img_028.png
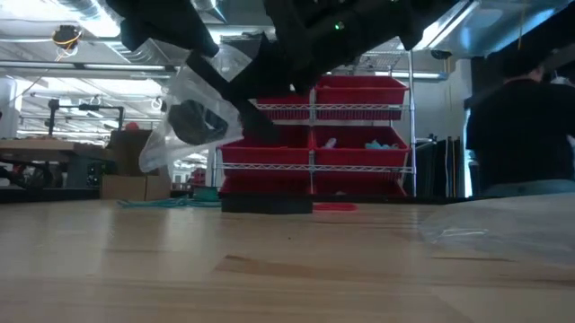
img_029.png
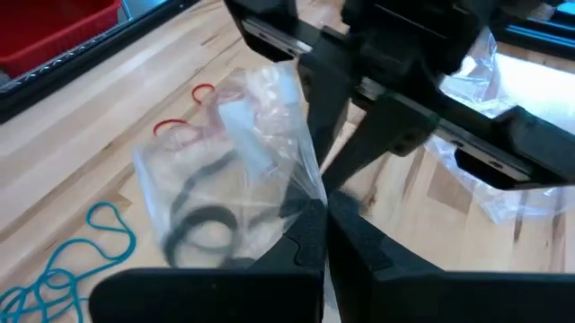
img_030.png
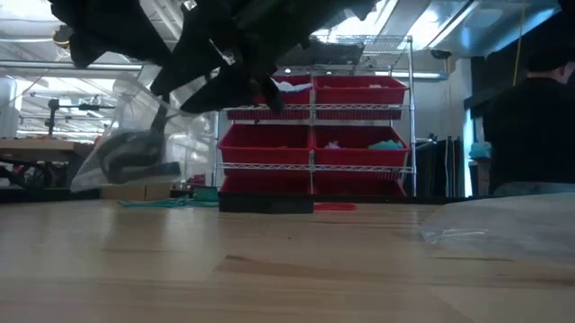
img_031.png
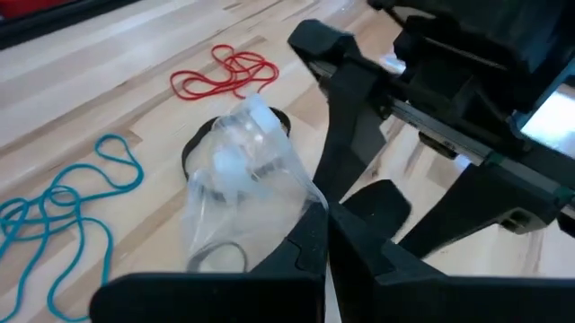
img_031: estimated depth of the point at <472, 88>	4.6 in.
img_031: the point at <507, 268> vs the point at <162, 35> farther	The point at <162, 35>.
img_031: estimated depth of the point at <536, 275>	10.9 in.
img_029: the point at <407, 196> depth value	12.2 in.
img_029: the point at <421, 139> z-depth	5.3 in.
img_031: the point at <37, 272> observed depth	8.6 in.
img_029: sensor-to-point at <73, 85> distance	16.3 in.
